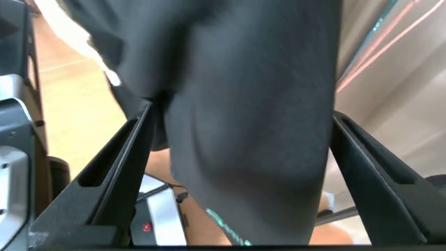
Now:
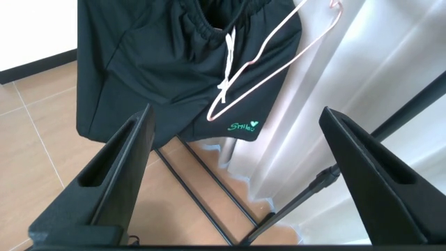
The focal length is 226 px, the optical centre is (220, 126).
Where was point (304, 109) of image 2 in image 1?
[416, 94]
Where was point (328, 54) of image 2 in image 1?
out of view
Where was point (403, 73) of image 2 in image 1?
out of view
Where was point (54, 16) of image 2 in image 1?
out of view
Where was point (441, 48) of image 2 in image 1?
out of view
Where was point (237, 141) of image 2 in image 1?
hidden
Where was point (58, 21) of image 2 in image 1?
out of view
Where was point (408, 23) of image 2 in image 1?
out of view
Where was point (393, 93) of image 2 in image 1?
out of view
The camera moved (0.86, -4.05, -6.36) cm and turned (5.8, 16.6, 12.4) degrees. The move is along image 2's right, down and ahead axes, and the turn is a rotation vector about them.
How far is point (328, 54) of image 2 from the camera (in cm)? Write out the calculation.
In image 1: out of view, so can't triangulate
Estimated depth ≈ 53.9 cm
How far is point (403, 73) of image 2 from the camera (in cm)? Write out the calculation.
In image 1: out of view, so can't triangulate
Estimated depth ≈ 45.8 cm
